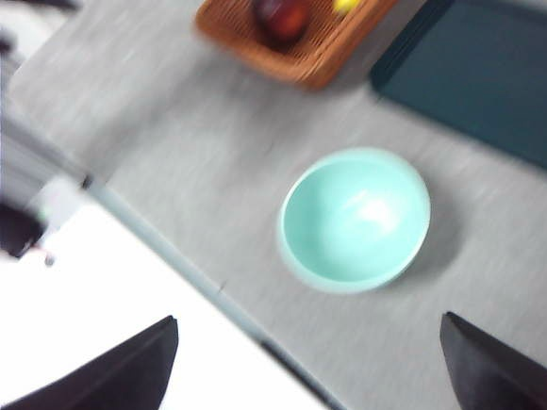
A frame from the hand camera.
The teal bowl located at [356, 219] measures twelve centimetres across.
The distance from the camera to the black tray located at [510, 85] is thirty-nine centimetres.
